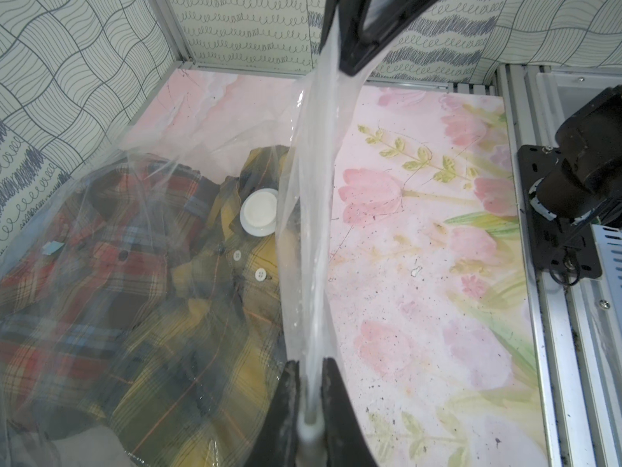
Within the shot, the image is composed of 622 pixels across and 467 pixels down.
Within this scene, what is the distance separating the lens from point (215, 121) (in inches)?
20.11

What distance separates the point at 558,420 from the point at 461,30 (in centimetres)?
57.9

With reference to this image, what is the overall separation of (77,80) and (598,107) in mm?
739

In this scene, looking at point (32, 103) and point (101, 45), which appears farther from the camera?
point (101, 45)

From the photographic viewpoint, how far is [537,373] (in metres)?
0.29

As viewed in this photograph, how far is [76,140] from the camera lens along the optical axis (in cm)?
46.5

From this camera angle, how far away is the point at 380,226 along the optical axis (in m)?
0.38

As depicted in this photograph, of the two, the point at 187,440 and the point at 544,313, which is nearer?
the point at 187,440

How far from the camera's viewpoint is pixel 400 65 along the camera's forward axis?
0.56 meters

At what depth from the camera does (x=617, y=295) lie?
1.032ft

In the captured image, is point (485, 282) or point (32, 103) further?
point (32, 103)

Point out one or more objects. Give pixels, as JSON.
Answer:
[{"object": "valve cap", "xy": [259, 213]}]

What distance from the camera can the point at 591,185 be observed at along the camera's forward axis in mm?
276

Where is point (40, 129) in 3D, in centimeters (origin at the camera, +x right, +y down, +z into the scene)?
(-43.3, -15.6, 41.4)

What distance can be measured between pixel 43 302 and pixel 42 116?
0.29 m

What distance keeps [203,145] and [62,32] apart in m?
0.27

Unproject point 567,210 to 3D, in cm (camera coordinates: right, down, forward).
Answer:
(32.9, -2.8, 33.4)

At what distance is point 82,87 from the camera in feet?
1.51
